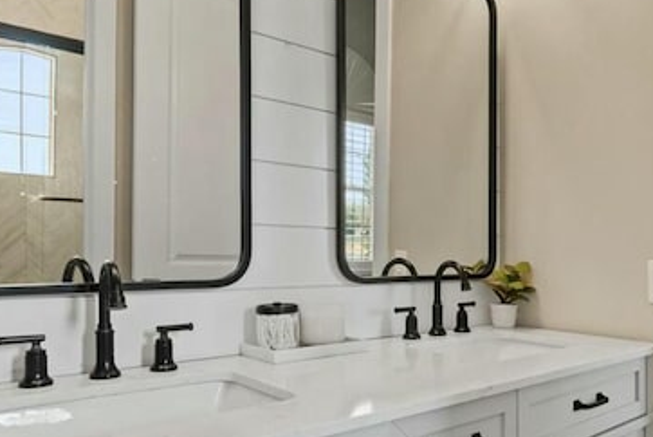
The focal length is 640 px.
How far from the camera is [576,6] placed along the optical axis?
191cm

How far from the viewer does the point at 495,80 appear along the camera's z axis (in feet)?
6.90

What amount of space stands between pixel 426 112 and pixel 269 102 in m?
0.56

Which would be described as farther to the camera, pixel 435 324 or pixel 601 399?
pixel 435 324

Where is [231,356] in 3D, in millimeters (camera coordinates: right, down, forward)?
(-215, 323, 1511)

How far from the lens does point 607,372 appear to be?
4.72 feet

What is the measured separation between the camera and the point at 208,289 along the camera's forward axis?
1.50 metres

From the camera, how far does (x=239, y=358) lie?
1.49 metres

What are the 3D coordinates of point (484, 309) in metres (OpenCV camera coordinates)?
(0.52, 0.30, 2.05)

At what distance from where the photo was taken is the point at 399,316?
185 centimetres

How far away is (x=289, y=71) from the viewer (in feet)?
5.53

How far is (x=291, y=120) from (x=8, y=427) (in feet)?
3.13

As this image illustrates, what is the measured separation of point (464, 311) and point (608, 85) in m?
0.79

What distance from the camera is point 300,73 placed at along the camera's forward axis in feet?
5.60

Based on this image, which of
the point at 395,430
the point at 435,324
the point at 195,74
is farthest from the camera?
the point at 435,324

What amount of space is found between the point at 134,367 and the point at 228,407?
236 millimetres

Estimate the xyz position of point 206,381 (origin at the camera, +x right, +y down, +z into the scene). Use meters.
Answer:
(-0.24, 0.33, 1.31)

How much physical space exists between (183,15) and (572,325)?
1348mm

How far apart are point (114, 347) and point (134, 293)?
0.40 feet

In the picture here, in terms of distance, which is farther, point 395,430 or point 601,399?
point 601,399

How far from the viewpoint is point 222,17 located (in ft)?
5.18

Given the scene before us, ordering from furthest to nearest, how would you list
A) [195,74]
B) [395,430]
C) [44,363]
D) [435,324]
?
[435,324] → [195,74] → [44,363] → [395,430]

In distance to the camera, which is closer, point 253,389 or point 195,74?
point 253,389
